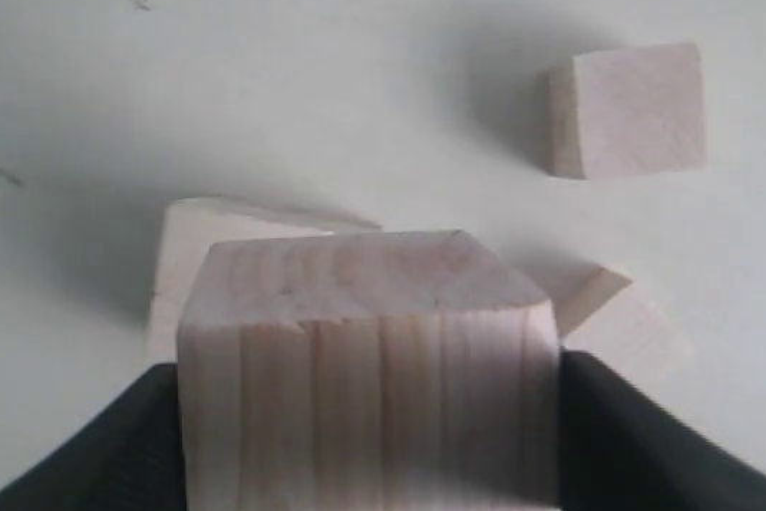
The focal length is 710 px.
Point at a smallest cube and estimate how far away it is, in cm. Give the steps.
Pixel: (627, 105)
Opposite edges: (552, 118), (702, 105)
Span in the image = sqrt((702 - 552)**2 + (118 - 105)**2) = 151 px
True span ~ 6.0 cm
Distance from the camera = focal length * true span / span in the image = 710 * 6.0 / 151 = 28.2 cm
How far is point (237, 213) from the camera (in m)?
0.264
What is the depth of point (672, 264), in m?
0.328
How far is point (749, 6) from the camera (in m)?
0.317
